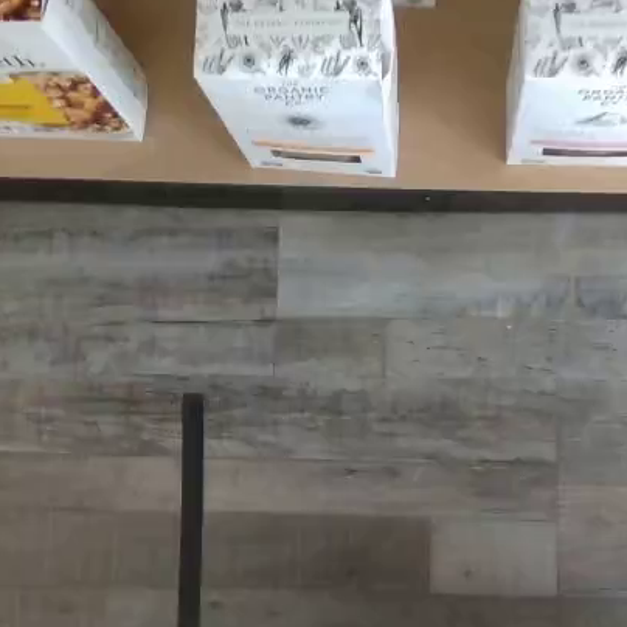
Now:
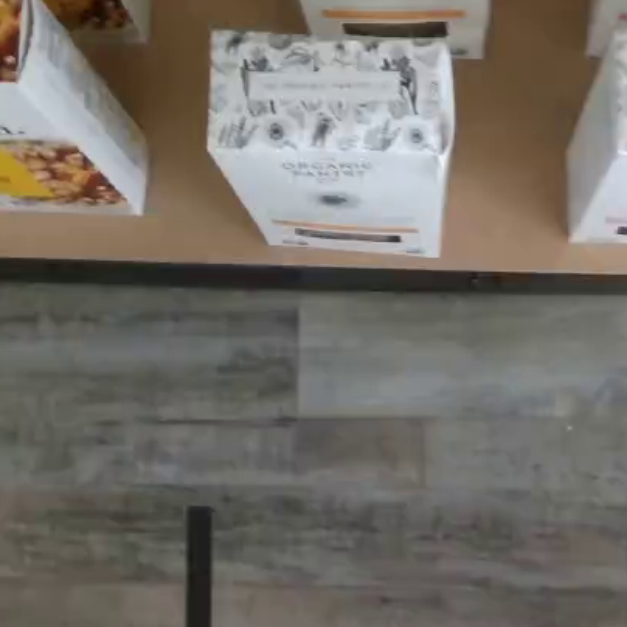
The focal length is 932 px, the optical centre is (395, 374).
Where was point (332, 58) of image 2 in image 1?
[295, 0]
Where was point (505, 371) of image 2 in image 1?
[454, 279]
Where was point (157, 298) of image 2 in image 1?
[155, 216]
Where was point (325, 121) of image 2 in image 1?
[288, 52]
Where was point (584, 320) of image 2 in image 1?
[523, 235]
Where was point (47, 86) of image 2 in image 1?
[64, 25]
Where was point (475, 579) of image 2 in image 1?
[427, 453]
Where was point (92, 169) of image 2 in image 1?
[100, 98]
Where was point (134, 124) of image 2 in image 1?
[134, 61]
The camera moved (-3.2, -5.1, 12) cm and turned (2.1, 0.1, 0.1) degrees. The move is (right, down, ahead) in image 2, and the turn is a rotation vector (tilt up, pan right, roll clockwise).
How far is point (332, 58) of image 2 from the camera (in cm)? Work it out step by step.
Match in image 1: (295, 0)
Lens distortion: small
Corrected for the turn = (295, 0) rotated by (-2.1, -0.1, -0.1) degrees = (294, 39)
Parallax in x = 294 - 332 = -38 px
Pixels from centre = 294 - 395 = -101 px
Depth = (focal length * move right - pixels from centre * move ahead) / parallax = (932 * (-3.2) - (-101) * 12) / (-38) = (-2982.4 - (-1212)) / (-38) = -1770.4 / (-38) = 46.6 cm
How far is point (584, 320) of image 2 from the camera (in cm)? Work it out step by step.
Match in image 1: (523, 235)
Lens distortion: small
Corrected for the turn = (523, 235) rotated by (-2.1, -0.1, -0.1) degrees = (521, 270)
Parallax in x = 521 - 584 = -63 px
Pixels from centre = 521 - 395 = 126 px
Depth = (focal length * move right - pixels from centre * move ahead) / parallax = (932 * (-3.2) - 126 * 12) / (-63) = (-2982.4 - 1512) / (-63) = -4494.4 / (-63) = 71.3 cm
